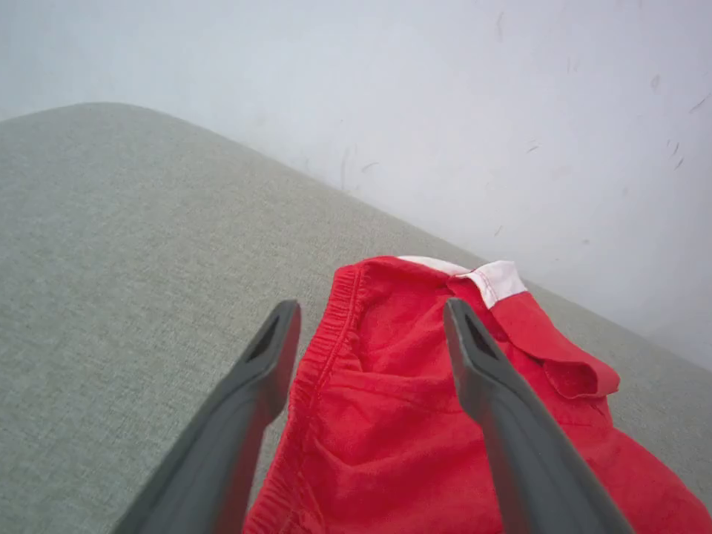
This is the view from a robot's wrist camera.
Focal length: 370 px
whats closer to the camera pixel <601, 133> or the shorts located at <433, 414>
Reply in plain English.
Of pixel <601, 133> and the shorts located at <433, 414>, the shallower in depth is the shorts located at <433, 414>.
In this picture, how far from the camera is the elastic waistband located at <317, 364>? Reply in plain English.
The elastic waistband located at <317, 364> lies at roughly 0.214m from the camera.
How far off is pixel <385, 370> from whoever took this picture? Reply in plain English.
Pixel <385, 370> appears at a camera distance of 0.224m.
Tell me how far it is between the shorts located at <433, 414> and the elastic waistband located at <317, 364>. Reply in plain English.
The shorts located at <433, 414> and the elastic waistband located at <317, 364> sit about 0.073m from each other.
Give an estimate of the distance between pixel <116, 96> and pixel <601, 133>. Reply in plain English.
Between pixel <116, 96> and pixel <601, 133>, the distance is 0.740m.
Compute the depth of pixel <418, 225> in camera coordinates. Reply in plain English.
In this image, the depth of pixel <418, 225> is roughly 0.600m.
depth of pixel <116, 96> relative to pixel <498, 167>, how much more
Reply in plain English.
The depth gap between pixel <498, 167> and the farther pixel <116, 96> is 0.100m.
